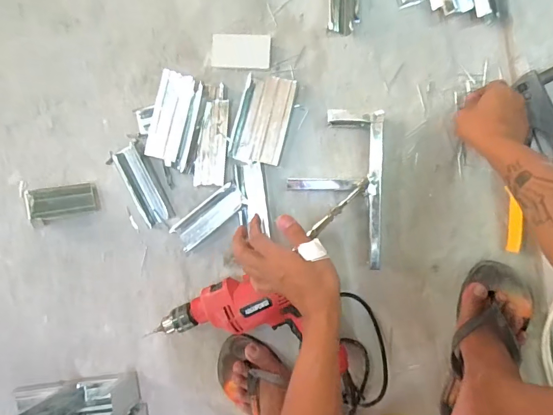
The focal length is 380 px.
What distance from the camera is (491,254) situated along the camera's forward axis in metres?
0.60

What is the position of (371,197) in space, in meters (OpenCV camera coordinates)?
(0.141, -0.016, 0.568)

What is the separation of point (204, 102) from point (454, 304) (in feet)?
1.68

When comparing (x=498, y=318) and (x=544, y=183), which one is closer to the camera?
(x=544, y=183)

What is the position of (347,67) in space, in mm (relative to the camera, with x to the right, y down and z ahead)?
(114, -225, 616)

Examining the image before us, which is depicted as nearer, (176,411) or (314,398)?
(314,398)

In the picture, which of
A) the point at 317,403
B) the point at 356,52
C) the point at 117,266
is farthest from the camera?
the point at 117,266

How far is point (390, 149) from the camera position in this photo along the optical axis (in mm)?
615

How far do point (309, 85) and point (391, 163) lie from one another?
182 mm

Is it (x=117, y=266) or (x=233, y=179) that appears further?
(x=117, y=266)

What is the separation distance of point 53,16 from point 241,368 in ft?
2.15

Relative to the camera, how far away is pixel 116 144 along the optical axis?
0.64 metres

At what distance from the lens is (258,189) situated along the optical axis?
62.2 cm

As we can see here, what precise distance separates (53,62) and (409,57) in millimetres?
585

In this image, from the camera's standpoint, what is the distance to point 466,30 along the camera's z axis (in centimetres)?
58.3

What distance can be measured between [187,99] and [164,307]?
13.90 inches

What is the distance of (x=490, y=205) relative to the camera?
1.952 ft

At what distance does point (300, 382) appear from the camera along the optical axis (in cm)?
37.4

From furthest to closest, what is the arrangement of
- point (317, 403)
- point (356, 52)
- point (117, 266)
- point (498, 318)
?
point (117, 266) > point (356, 52) > point (498, 318) > point (317, 403)

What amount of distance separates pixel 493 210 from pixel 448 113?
0.17 m

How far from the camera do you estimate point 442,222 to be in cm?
61.3

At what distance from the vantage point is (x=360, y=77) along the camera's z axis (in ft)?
2.02

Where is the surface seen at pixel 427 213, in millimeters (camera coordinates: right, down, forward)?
(243, 9, 616)
